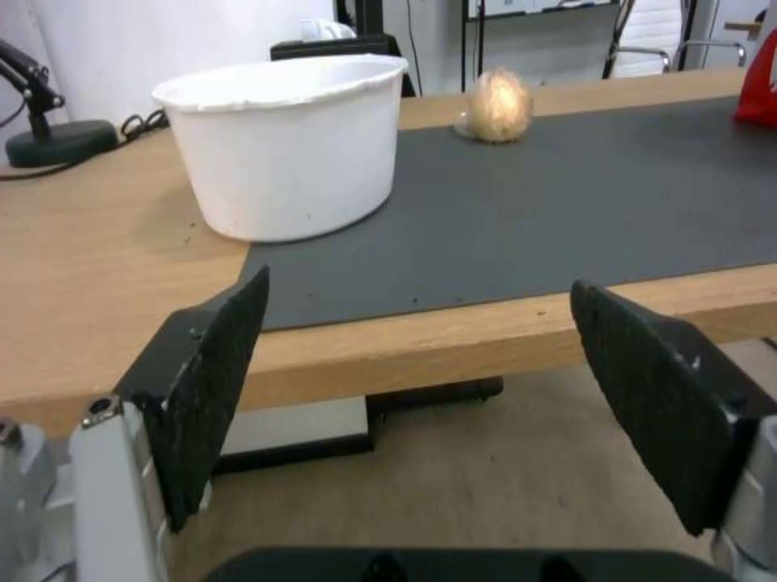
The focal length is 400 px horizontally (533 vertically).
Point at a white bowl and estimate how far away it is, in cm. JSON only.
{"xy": [287, 142], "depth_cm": 29.3}
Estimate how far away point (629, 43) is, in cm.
230.9
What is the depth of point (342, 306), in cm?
27.3
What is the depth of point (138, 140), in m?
0.682
